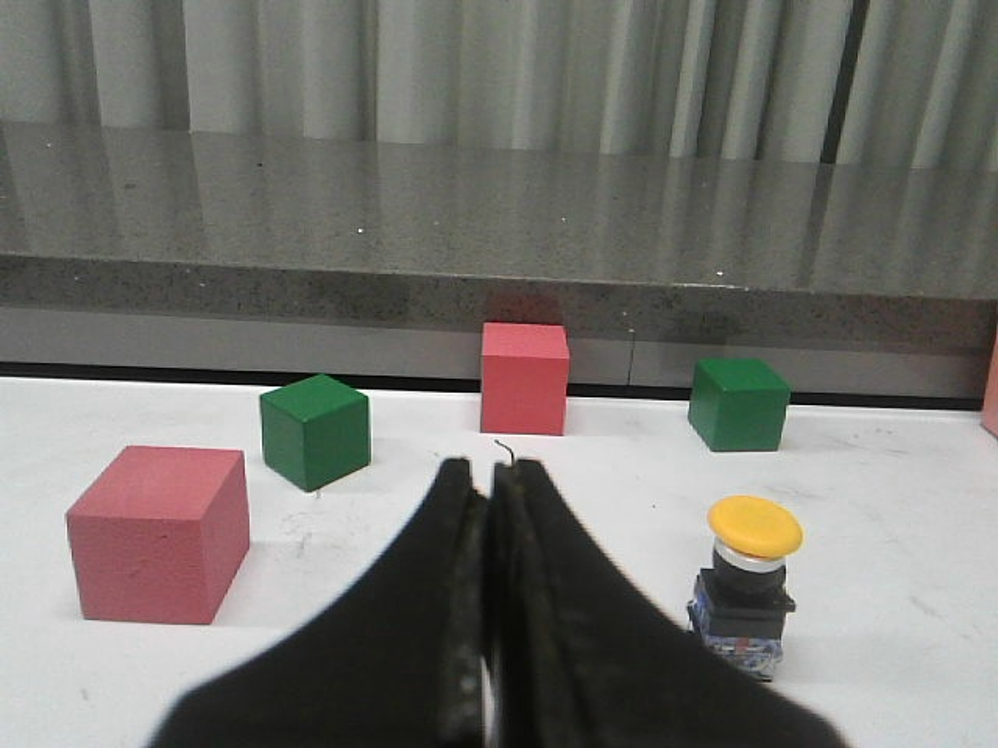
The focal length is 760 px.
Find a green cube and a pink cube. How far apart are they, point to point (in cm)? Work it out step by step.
Green cube: at (314, 419), depth ≈ 44.6 cm
Pink cube: at (161, 525), depth ≈ 33.5 cm
Gap in the image plane ≈ 5.2 cm
Depth gap = 44.6 − 33.5 = 11.1 cm
Straight-line distance = √(gap in the image plane² + depth gap²) = √(5.2² + 11.1²) = 12.3 cm
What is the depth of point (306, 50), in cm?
109.6
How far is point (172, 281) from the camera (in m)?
0.561
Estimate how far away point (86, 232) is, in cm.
61.1
